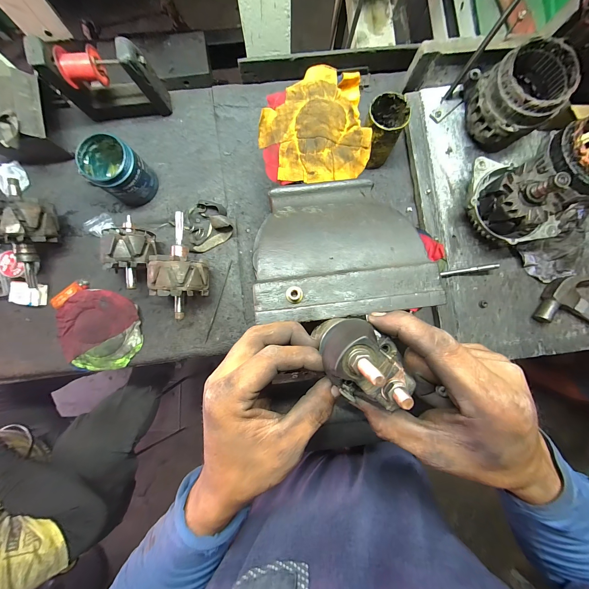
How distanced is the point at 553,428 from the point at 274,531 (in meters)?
2.004

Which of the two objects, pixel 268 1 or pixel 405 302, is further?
pixel 268 1

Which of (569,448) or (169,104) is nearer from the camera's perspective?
(169,104)

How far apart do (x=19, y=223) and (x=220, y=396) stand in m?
0.554

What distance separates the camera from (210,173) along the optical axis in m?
0.551

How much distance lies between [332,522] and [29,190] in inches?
31.18

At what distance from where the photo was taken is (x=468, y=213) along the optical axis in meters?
0.474

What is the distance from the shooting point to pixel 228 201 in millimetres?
545

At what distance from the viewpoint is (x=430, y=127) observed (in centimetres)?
53.7

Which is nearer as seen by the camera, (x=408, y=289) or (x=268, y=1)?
(x=408, y=289)

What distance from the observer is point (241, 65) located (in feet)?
1.710

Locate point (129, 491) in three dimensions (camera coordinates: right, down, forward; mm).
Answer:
(-412, 491, 628)

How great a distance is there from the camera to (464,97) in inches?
20.36

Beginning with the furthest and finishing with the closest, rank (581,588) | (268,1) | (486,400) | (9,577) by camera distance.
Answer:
(268,1) > (9,577) > (581,588) > (486,400)

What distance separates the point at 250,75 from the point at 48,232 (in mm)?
513

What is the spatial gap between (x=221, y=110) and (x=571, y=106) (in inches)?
27.33

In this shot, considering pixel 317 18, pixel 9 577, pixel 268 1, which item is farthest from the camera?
pixel 317 18

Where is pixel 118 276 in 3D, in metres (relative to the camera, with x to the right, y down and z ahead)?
(-0.368, -0.036, 0.525)

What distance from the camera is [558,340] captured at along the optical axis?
0.512 metres

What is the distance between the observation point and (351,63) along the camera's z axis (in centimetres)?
53.6

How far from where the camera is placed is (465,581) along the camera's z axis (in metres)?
0.183

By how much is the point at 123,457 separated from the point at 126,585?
1.398 ft

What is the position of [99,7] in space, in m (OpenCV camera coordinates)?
(-1.174, -1.728, 1.513)
